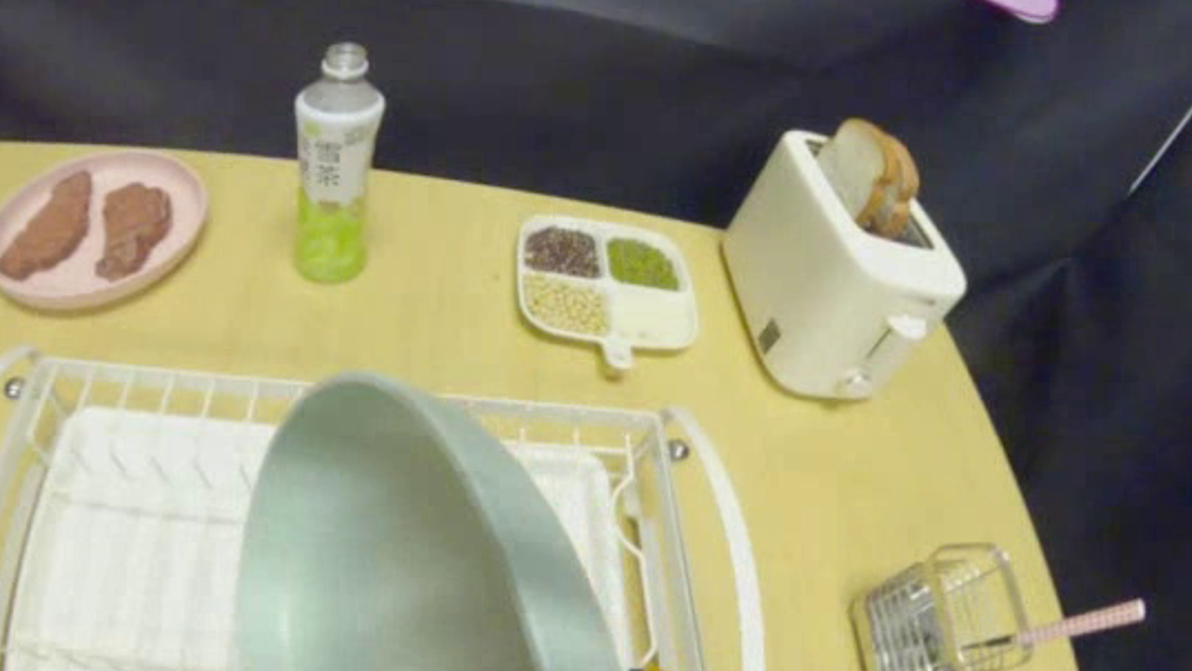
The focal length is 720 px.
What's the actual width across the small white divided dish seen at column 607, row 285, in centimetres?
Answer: It measures about 16.3 centimetres.
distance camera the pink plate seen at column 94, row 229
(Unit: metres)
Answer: Depth: 0.486 metres.
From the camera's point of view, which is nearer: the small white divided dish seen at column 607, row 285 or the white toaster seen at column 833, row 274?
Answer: It looks like the white toaster is nearer.
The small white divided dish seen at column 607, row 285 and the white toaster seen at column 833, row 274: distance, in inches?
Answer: About 7.9 inches apart.
